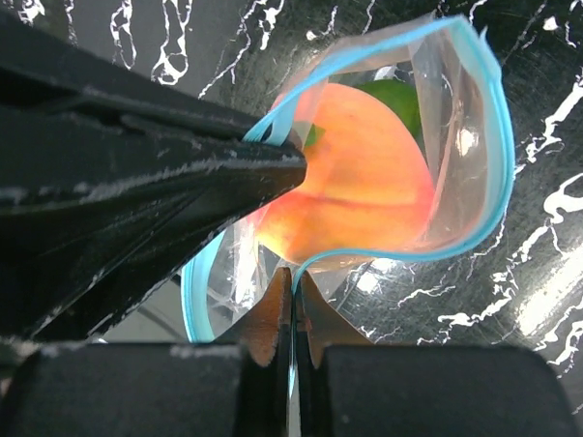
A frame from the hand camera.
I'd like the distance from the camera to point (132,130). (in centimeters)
7.4 centimeters
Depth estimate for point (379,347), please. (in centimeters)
3.3 centimeters
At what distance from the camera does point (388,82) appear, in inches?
9.4 inches
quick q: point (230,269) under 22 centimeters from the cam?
no
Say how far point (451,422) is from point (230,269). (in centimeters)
29.7 centimeters
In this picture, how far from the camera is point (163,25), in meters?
0.283 meters
